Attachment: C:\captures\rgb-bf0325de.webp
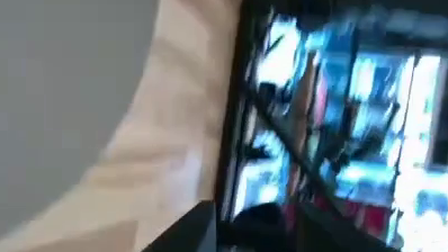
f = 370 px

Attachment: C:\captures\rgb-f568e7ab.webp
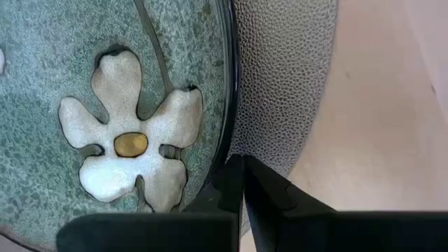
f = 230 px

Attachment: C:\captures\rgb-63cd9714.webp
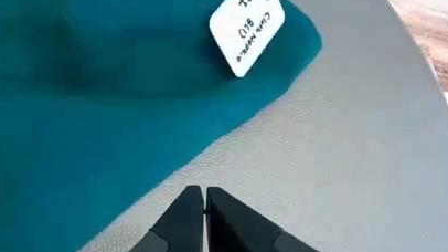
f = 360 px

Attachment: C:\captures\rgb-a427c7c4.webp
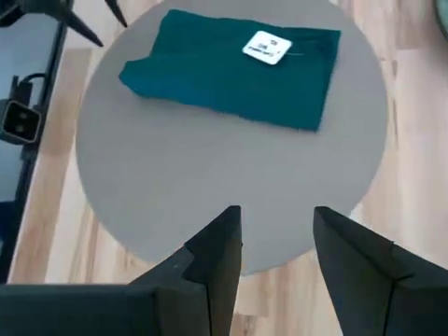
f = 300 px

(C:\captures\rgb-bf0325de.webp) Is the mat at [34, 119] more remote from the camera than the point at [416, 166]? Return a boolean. false
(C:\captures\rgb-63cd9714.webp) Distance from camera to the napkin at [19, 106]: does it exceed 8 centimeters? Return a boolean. true
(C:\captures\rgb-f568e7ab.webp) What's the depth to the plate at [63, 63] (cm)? 11.8 centimeters
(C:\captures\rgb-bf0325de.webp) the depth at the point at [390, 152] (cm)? 292.6 centimeters
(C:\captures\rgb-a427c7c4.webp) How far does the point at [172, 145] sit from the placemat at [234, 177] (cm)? 8.7 centimeters
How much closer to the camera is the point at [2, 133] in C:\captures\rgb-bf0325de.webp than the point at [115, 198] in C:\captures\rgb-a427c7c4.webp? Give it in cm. 16.7 centimeters
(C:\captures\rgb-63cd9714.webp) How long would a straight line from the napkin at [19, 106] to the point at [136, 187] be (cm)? 5.6 centimeters
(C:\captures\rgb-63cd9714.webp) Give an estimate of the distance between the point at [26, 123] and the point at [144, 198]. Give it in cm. 5.6 centimeters
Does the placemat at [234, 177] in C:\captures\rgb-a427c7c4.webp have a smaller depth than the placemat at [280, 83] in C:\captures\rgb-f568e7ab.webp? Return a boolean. false
